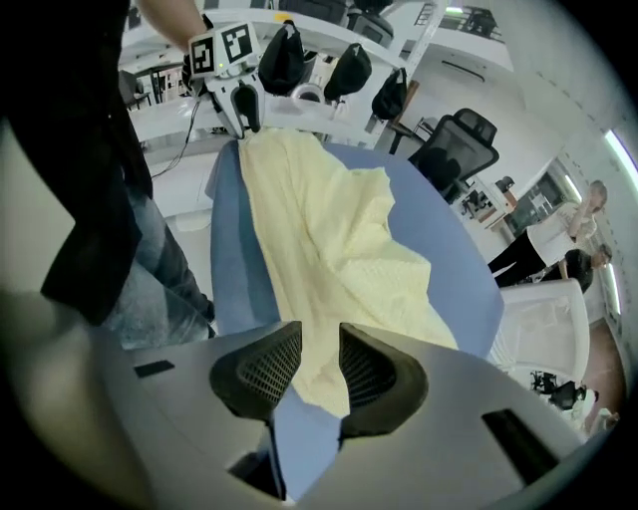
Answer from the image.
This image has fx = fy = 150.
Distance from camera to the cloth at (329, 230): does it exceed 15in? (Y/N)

N

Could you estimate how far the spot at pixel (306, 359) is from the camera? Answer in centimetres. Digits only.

12.5

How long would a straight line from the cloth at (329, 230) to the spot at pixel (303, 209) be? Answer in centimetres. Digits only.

4.7

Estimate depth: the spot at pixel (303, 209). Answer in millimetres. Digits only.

197

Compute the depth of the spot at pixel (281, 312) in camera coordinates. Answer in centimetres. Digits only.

14.1

